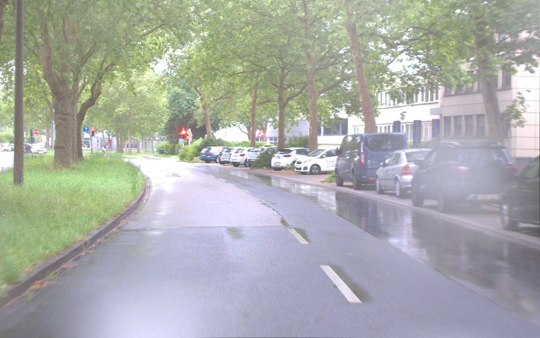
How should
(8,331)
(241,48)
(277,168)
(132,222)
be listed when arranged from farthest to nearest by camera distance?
(277,168)
(241,48)
(132,222)
(8,331)

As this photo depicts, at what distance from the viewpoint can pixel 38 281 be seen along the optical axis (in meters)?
10.8

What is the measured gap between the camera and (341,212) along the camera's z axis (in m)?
22.9

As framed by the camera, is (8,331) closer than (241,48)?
Yes

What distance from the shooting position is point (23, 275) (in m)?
10.4

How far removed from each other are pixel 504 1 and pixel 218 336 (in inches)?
898

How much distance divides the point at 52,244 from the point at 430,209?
40.8 ft

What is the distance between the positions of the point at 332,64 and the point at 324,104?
23.5 ft

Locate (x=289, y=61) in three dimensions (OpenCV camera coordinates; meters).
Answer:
(1.33, -6.38, 59.45)

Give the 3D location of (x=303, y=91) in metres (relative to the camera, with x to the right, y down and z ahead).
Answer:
(2.52, -5.26, 68.85)

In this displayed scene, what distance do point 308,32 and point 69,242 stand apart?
144 feet

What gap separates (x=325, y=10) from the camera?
5109cm

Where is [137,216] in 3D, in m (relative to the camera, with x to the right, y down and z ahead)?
(-3.05, 1.17, 22.41)

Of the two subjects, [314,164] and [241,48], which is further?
[241,48]

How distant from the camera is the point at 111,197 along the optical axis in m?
23.3

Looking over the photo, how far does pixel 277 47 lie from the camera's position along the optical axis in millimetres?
58130

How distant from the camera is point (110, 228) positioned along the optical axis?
17.6m

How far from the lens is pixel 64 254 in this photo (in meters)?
13.2

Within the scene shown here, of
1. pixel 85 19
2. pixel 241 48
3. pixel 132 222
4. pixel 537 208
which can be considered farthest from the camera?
pixel 241 48

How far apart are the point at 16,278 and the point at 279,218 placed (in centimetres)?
1120

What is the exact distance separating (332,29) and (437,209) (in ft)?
98.5

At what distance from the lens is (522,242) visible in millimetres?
15548

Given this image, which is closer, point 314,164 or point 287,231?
point 287,231
